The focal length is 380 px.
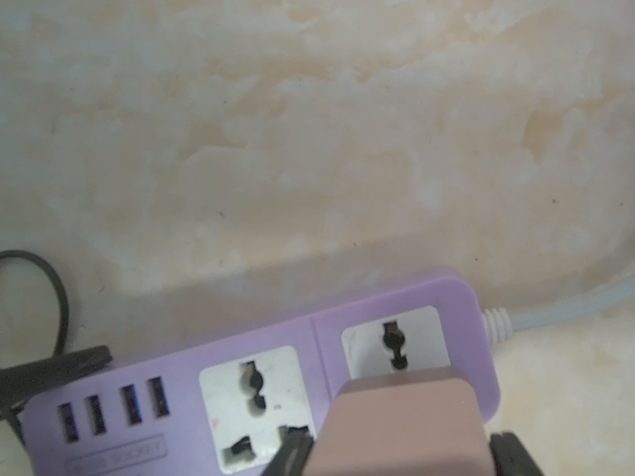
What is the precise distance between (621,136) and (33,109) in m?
0.239

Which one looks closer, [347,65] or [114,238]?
[347,65]

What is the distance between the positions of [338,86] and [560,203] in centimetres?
10.1

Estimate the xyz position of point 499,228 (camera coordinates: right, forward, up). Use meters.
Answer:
(0.073, 0.142, 0.003)

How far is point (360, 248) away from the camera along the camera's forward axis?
155 mm

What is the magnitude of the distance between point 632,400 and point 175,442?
17.0 centimetres

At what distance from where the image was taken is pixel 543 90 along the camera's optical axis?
0.442 ft

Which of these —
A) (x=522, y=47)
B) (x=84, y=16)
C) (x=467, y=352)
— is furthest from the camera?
(x=84, y=16)

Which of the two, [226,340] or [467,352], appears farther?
[226,340]

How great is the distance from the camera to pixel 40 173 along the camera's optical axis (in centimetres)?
18.3

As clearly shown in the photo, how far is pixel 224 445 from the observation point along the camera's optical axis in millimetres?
140

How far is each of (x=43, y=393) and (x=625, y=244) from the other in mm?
215

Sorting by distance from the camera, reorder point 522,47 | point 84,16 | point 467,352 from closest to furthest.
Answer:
1. point 467,352
2. point 522,47
3. point 84,16

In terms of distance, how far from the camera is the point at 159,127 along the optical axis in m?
0.171

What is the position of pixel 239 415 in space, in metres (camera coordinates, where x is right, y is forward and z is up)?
(-0.023, 0.138, -0.053)

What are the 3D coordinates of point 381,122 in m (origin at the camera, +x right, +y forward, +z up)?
(0.026, 0.150, 0.044)

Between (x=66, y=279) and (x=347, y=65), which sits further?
(x=66, y=279)

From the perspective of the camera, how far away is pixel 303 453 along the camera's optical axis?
0.091 meters

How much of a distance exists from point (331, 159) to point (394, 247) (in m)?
0.042

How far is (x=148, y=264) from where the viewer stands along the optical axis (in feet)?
0.573

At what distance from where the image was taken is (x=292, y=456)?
3.50 inches

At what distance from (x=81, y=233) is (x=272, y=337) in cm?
9.9

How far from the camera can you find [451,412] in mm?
86
